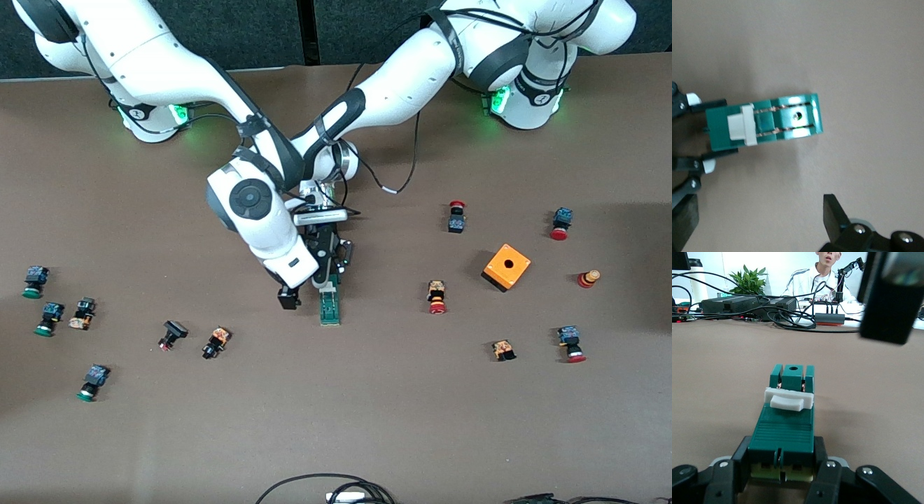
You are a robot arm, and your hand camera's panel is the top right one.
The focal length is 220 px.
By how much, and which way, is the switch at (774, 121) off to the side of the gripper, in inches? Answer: Close to 0.4 inches right.
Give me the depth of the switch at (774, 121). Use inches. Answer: Close to 8.5 inches.
